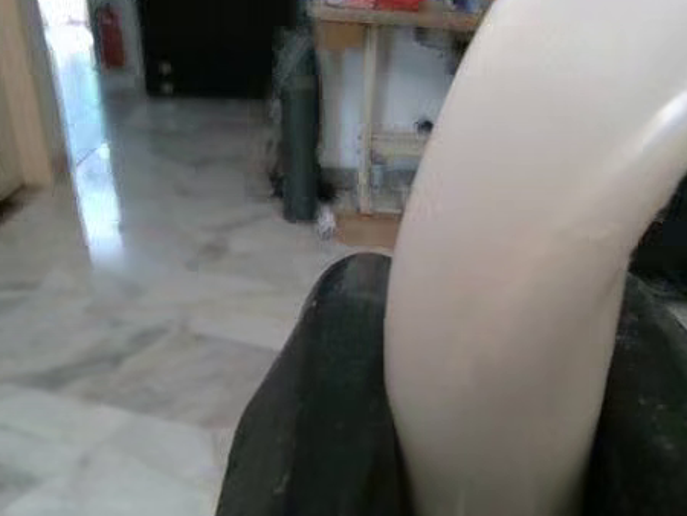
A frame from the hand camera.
Q: what depth is the surface at (449, 441) at
A: ~5.8 centimeters
Q: In this picture, how far from the camera is the surface at (86, 492)?
A: ~103.3 centimeters
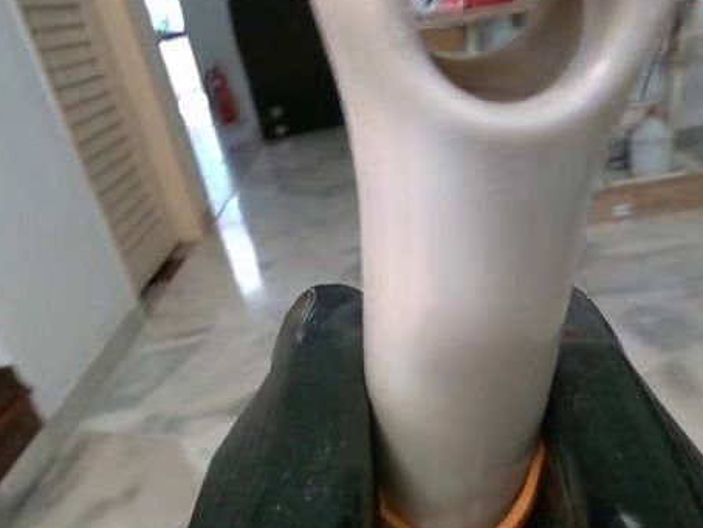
Q: what depth is the surface at (466, 507) at
A: ~6.7 centimeters
Q: In this picture, how far from the camera is the surface at (586, 389)?
A: ~6.7 centimeters
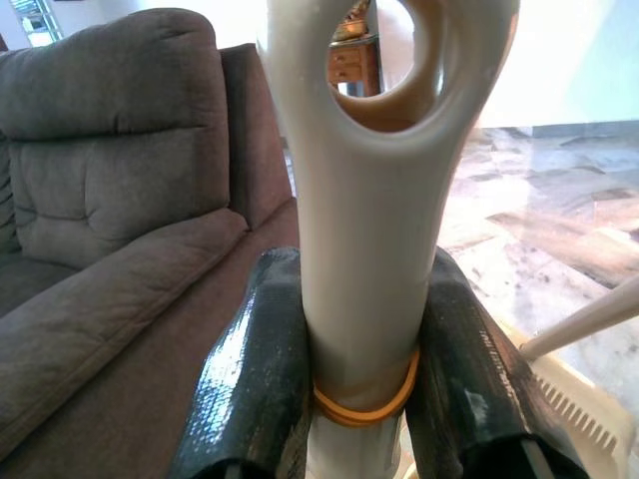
Q: what depth is the surface at (306, 355) at
A: ~6.2 centimeters
Q: In this picture, how far from the camera is the surface at (335, 297)?
A: ~5.9 centimeters
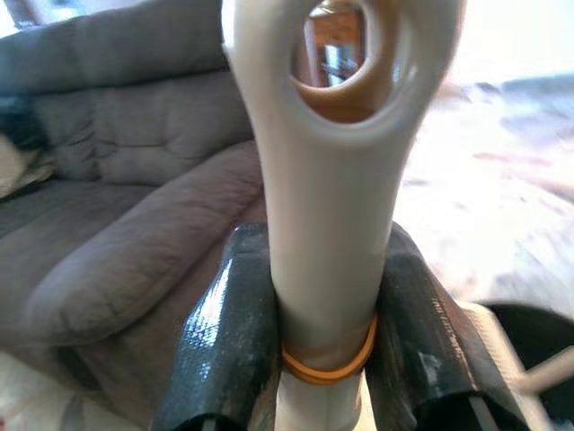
Q: what depth is the surface at (235, 193) at
A: ~85.0 centimeters
Q: In this picture, how far from the camera is the surface at (26, 228)?
A: ~100.3 centimeters
